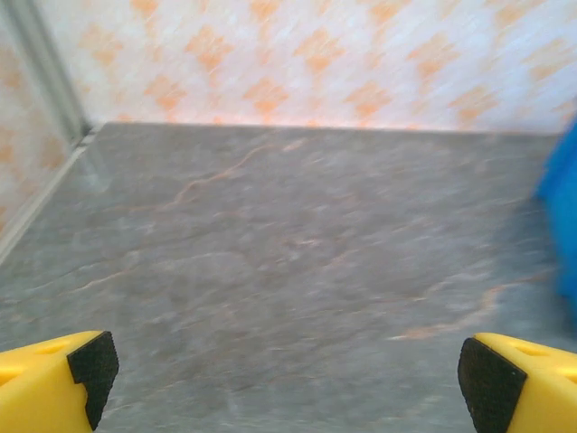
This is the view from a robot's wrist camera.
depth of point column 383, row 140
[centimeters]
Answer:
49 centimeters or so.
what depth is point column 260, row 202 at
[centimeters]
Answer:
40 centimeters or so.
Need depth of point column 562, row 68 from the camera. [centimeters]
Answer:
I'd estimate 45 centimeters.
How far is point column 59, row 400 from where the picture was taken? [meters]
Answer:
It's roughly 0.07 meters from the lens.
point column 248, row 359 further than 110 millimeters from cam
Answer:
yes
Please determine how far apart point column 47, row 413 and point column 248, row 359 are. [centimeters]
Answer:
Estimated: 22 centimeters.
